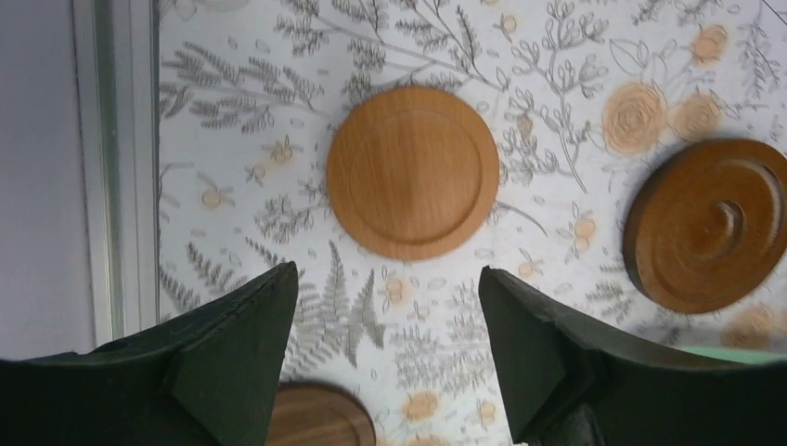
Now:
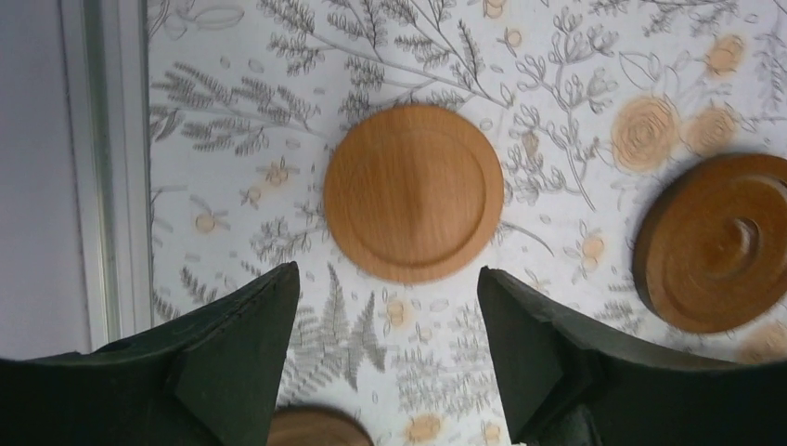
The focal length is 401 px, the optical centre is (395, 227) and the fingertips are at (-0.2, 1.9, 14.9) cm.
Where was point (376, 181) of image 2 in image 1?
[377, 160]
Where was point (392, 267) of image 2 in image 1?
[391, 244]
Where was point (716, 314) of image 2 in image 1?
[702, 295]
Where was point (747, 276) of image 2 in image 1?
[732, 258]
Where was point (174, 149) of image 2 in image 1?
[183, 126]
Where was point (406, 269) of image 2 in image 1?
[405, 247]
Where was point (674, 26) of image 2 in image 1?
[661, 15]
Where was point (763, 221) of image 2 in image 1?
[746, 204]
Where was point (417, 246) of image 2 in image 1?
[415, 224]
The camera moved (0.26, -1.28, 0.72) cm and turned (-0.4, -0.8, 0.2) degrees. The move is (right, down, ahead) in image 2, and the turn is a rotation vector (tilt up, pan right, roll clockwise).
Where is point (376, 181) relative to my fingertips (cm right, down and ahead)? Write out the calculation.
In image 1: (377, 160)
Lens distortion: small
Without the rotation = (377, 160) rotated by (0.4, 0.8, -0.2) degrees = (382, 157)
Parallax in y = 157 - 181 = -24 px
Pixels from centre = 157 - 227 = -70 px
Depth = (focal length * move down - pixels from centre * move ahead) / parallax = (401 * (-1.28) - (-70) * 0.72) / (-24) = (-513.28 - (-50.4)) / (-24) = -462.88 / (-24) = 19.3 cm
Right of the camera = (x - centre x) * depth / focal length = (376 - 395) * 19.3 / 401 = -0.9 cm
Down from the camera = (y - centre y) * depth / focal length = (181 - 227) * 19.3 / 401 = -2.2 cm
Offset = (right, down, depth) - fingertips = (-0.9, -2.2, 19.3) - (-0.2, 1.9, 14.9) = (-0.7, -4.1, 4.4) cm
Is that point where the fingertips would close? no
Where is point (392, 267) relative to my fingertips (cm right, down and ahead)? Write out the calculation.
In image 1: (391, 244)
Lens distortion: small
Without the rotation = (391, 244) rotated by (0.4, 0.8, -0.2) degrees = (397, 241)
Parallax in y = 241 - 267 = -26 px
Pixels from centre = 241 - 227 = 14 px
Depth = (focal length * move down - pixels from centre * move ahead) / parallax = (401 * (-1.28) - 14 * 0.72) / (-26) = (-513.28 - 10.08) / (-26) = -523.36 / (-26) = 20.1 cm
Right of the camera = (x - centre x) * depth / focal length = (392 - 395) * 20.1 / 401 = -0.2 cm
Down from the camera = (y - centre y) * depth / focal length = (267 - 227) * 20.1 / 401 = 2.0 cm
Offset = (right, down, depth) - fingertips = (-0.2, 2.0, 20.1) - (-0.2, 1.9, 14.9) = (0.0, 0.1, 5.2) cm
Is that point where the fingertips would close? no
